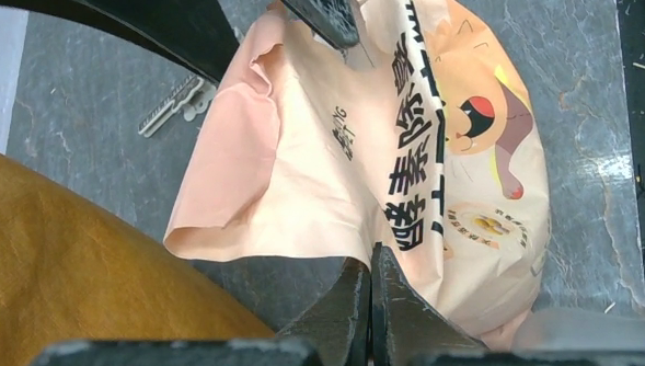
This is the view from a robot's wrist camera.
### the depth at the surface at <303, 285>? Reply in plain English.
Its depth is about 15.2 in.

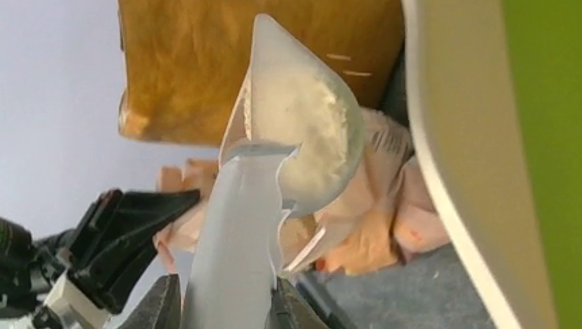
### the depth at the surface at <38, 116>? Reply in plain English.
Its depth is about 38.7 in.

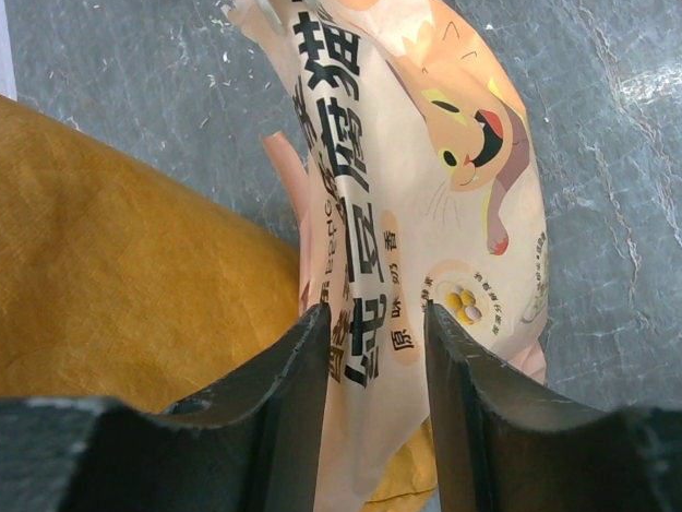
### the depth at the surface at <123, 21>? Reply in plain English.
Its depth is about 19.5 in.

